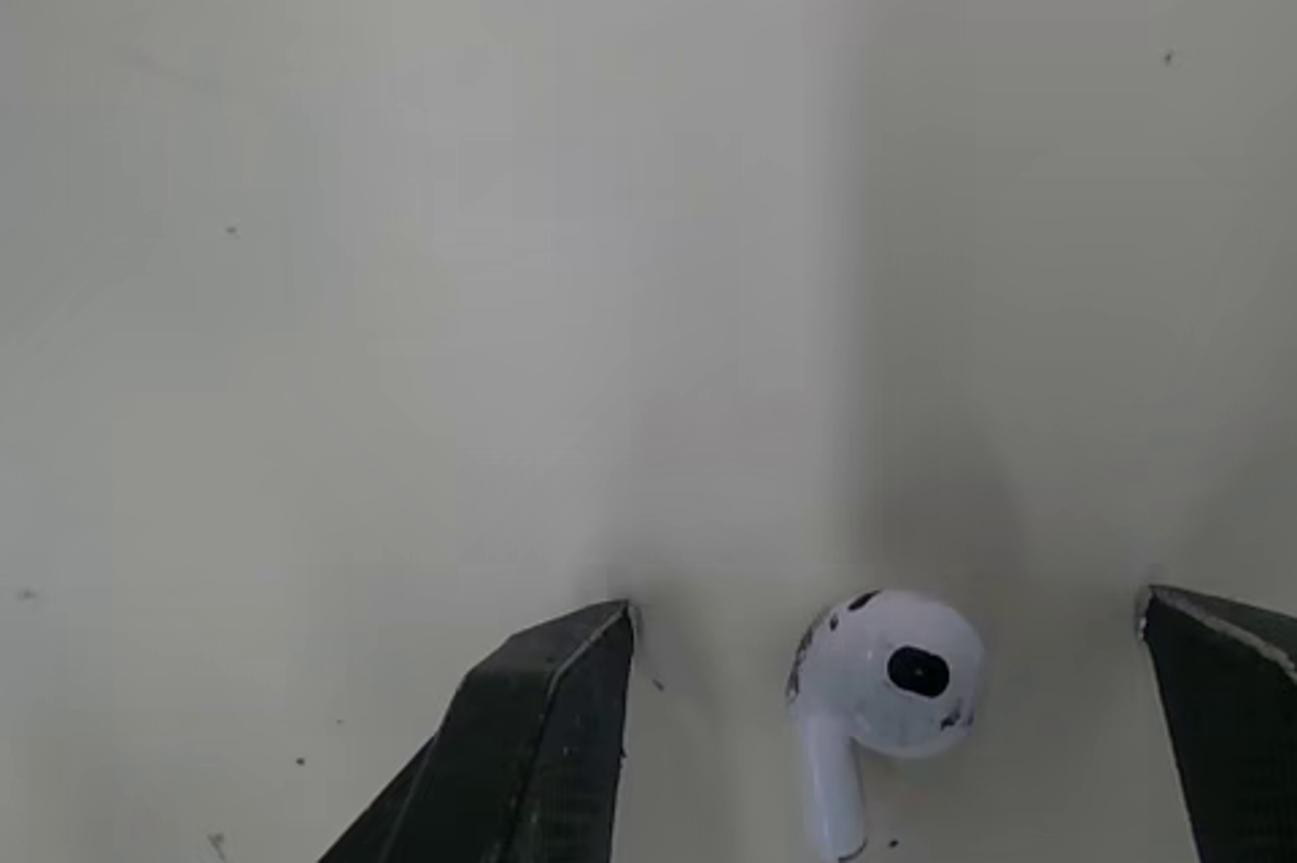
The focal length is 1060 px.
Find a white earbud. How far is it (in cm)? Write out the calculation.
Location: (891, 662)
Edge pixels: (805, 772), (951, 611)
Size in the image = √((951 − 805)² + (772 − 611)²) = 217 px
Physical size ≈ 2.1 cm
Distance = focal length × physical size / size in the image = 1060 × 2.1 / 217 = 10.3 cm
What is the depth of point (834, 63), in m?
0.088
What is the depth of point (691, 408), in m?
0.097
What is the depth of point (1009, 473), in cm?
9.9
